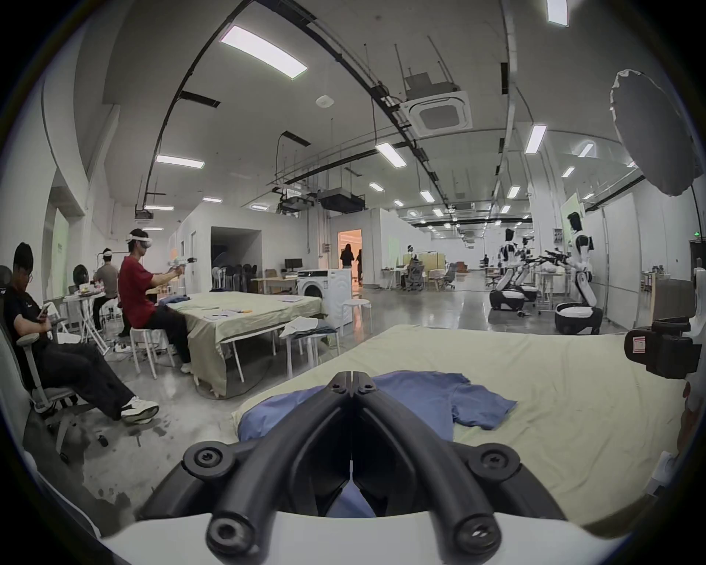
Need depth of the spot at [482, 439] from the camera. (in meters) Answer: 0.32
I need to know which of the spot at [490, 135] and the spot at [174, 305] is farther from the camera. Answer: spot at [490, 135]
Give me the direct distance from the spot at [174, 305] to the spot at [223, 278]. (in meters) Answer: 4.54
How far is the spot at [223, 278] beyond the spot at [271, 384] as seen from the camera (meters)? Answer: 4.21
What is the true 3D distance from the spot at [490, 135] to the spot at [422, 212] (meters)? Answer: 4.45
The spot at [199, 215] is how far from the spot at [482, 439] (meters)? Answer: 7.15
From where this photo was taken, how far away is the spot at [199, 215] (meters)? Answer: 4.95
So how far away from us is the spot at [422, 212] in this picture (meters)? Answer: 8.52
